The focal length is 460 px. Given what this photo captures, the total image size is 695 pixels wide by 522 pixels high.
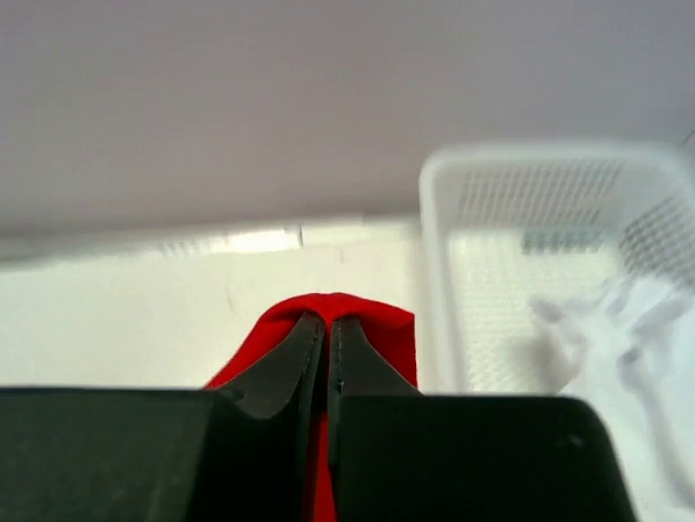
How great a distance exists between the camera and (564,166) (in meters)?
0.457

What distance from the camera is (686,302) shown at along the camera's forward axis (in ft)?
1.111

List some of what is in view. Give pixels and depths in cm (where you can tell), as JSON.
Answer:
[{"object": "white t-shirt", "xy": [642, 362], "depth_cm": 32.5}, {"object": "mesh basket", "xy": [537, 164]}]

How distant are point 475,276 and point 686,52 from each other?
27.0 centimetres

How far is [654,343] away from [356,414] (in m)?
0.372

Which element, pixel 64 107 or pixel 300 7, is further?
pixel 64 107

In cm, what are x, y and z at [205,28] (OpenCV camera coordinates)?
(-10.4, -16.9, 33.0)

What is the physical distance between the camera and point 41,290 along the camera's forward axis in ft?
1.706

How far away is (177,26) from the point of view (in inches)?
12.87

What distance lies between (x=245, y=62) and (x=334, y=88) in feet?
0.247

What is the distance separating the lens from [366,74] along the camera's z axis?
37.5cm

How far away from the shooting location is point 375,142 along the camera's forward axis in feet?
1.463

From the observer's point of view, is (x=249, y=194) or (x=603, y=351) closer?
(x=603, y=351)

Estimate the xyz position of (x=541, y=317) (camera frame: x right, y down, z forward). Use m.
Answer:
(0.160, 0.047, 0.373)

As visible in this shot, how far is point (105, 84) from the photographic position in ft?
1.199

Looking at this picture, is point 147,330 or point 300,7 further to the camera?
point 147,330

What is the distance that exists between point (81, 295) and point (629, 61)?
59.4 cm

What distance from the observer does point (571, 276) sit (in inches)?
19.65
